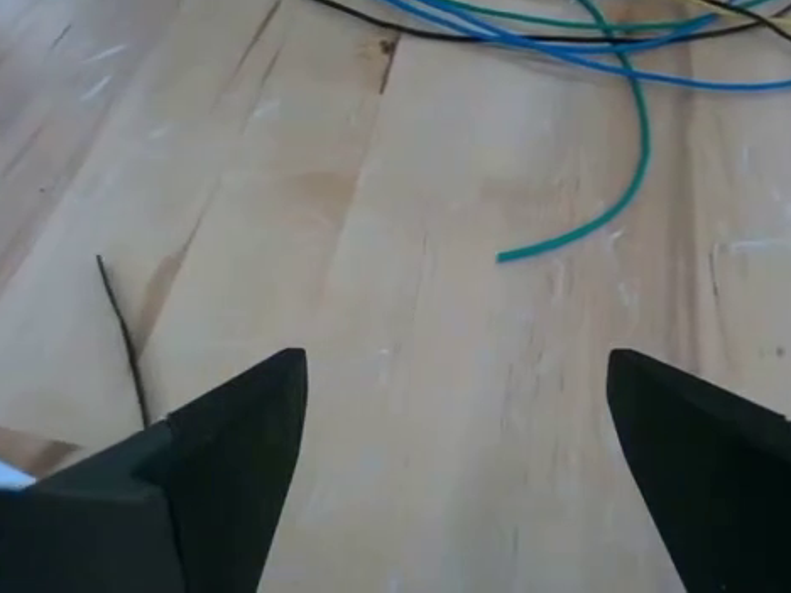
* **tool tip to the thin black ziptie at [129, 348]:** 10.0cm.
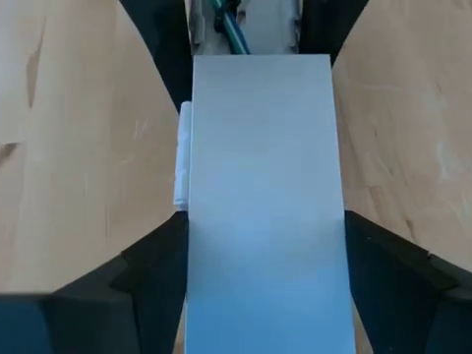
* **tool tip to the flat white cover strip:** 1.7cm.
